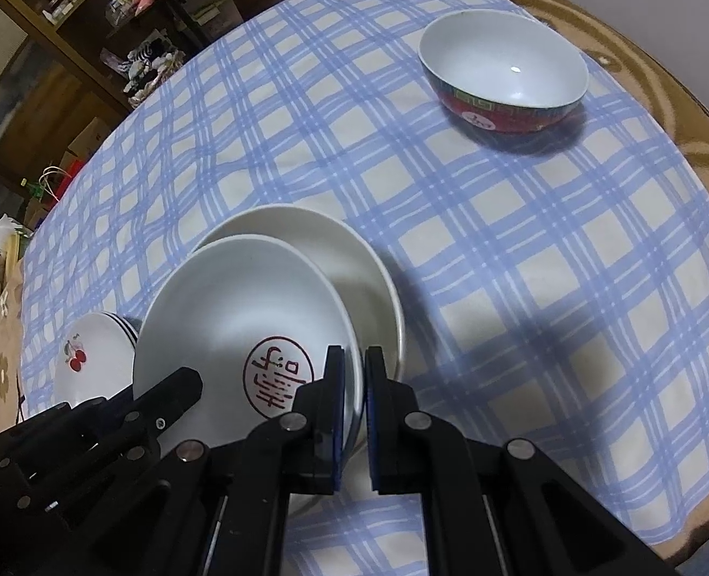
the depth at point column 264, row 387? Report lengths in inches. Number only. 6.1
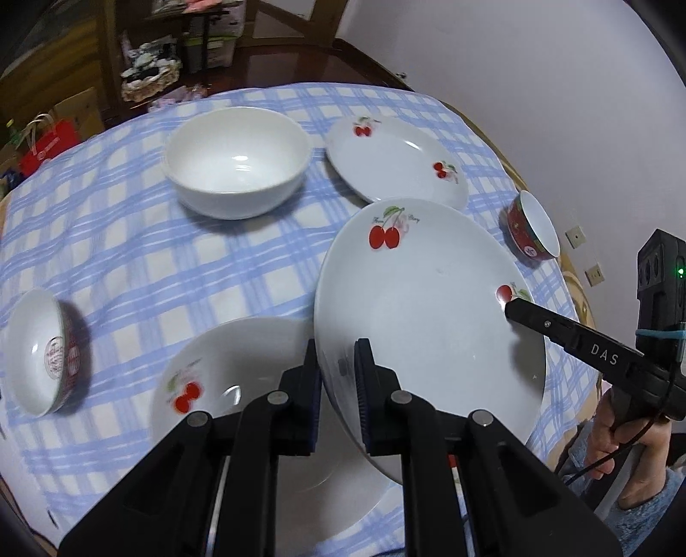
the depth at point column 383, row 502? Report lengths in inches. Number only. 6.8
